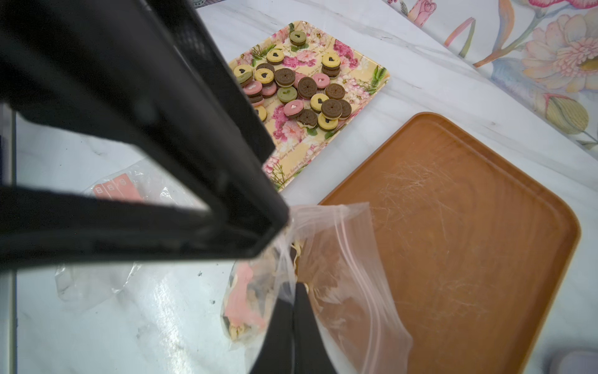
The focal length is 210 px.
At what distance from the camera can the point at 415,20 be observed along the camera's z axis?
471 millimetres

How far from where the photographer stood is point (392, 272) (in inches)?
8.79

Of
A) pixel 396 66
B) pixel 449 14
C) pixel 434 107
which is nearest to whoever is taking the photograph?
pixel 434 107

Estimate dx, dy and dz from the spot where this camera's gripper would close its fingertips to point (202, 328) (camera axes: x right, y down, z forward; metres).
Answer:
(-0.086, 0.082, 0.104)

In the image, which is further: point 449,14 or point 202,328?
point 449,14

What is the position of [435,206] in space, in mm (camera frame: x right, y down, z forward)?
(178, 31, 259)

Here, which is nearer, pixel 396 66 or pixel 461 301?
pixel 461 301

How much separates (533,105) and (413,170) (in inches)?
11.57

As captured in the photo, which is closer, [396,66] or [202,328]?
[202,328]

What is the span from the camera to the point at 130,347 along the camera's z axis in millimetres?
192

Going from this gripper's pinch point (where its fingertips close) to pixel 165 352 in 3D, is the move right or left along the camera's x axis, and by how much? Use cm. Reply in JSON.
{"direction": "left", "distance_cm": 11.6}

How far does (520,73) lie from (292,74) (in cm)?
39.9

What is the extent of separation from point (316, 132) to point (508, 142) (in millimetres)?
289

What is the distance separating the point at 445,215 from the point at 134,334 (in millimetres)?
353

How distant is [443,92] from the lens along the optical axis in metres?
0.355

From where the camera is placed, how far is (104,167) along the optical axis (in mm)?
271

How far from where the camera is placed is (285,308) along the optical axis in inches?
3.05

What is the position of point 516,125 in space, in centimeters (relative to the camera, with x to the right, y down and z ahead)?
(35.3, -7.8, 32.7)

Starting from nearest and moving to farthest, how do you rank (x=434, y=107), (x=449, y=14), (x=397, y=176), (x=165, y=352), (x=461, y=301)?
(x=165, y=352) → (x=461, y=301) → (x=397, y=176) → (x=434, y=107) → (x=449, y=14)

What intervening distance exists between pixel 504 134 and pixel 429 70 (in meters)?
0.154

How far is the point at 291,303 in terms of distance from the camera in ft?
0.260

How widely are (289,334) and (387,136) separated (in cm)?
29.9

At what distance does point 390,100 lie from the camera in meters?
0.341

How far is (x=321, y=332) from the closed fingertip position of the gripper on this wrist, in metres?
0.126

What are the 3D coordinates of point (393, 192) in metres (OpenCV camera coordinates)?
(0.129, 0.016, 0.265)

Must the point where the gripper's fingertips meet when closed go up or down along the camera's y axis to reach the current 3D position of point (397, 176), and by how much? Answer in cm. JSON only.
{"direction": "up", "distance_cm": 5.4}

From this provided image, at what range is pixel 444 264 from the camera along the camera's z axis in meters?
0.229
